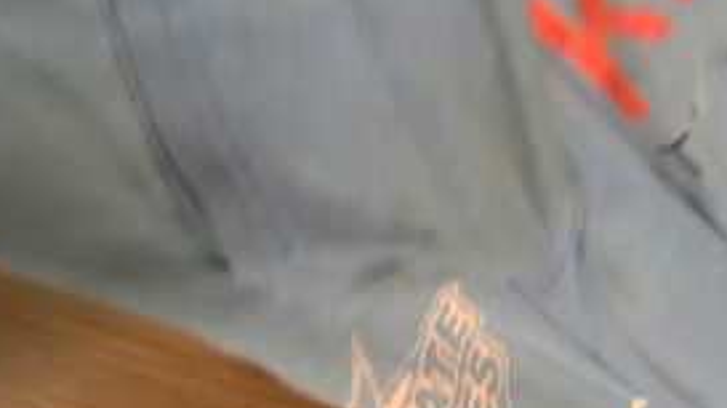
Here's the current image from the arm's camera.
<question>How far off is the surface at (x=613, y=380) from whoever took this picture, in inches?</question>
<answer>Somewhere near 10.7 in.</answer>
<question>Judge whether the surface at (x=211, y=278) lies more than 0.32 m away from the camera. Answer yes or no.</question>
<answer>no</answer>
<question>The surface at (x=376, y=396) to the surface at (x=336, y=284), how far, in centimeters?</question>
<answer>Roughly 3.7 cm in a straight line.</answer>
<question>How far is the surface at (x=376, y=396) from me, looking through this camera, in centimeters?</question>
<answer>Roughly 24.0 cm.</answer>
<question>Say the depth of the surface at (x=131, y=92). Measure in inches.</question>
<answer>About 7.5 in from the camera.</answer>
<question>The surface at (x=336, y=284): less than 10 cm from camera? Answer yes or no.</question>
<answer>no</answer>
